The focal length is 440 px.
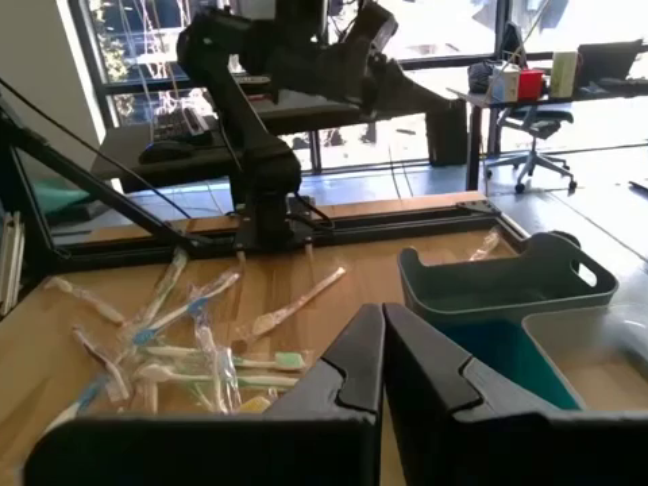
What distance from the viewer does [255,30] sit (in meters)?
0.517

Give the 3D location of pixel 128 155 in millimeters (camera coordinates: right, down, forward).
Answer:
(-464, -208, 1064)

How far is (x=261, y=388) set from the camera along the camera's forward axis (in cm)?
43.2

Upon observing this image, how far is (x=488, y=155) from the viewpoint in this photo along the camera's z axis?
3.645m

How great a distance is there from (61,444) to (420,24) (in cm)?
377.1

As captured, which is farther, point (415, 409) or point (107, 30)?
point (107, 30)

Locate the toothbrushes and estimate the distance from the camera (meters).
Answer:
(173, 351), 0.481 meters

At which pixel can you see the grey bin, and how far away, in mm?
(500, 290), 535 mm

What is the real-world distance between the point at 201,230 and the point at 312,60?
417mm

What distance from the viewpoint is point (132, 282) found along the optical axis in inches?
25.67

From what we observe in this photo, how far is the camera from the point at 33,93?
10.108ft

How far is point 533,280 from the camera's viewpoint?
0.528 m

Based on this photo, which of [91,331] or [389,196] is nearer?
[91,331]

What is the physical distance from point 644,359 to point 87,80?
3.706 m

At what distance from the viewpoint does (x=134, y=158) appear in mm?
1038

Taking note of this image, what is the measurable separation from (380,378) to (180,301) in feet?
1.847

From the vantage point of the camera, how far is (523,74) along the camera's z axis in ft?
6.975

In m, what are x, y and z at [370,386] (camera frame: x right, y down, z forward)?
(0.007, 0.021, 0.064)

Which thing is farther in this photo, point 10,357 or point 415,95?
point 10,357
